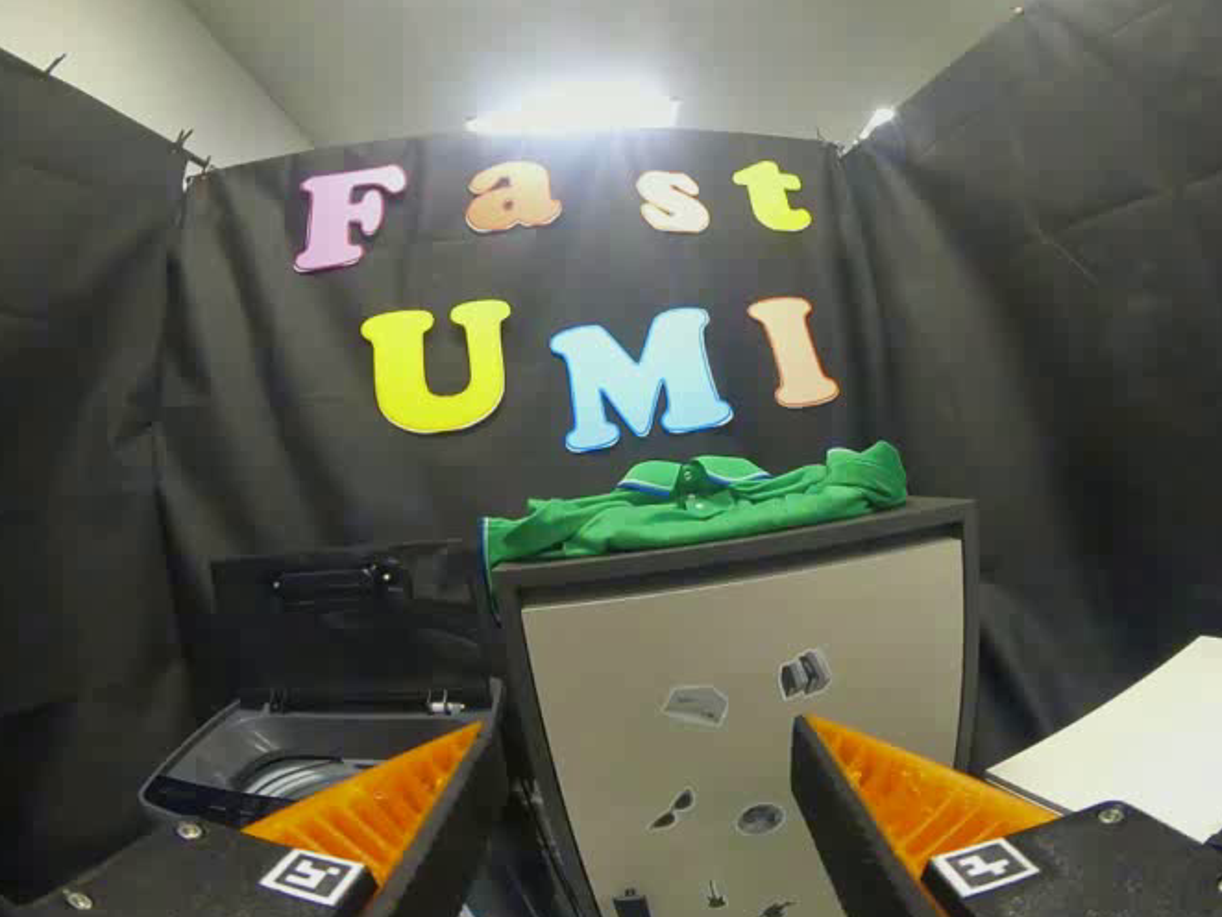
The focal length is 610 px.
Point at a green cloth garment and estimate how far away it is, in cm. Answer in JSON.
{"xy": [594, 522], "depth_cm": 46.4}
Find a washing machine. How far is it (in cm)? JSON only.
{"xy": [355, 629], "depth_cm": 67.6}
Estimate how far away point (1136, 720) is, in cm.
51.6
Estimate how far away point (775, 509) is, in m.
0.462
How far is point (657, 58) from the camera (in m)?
1.917
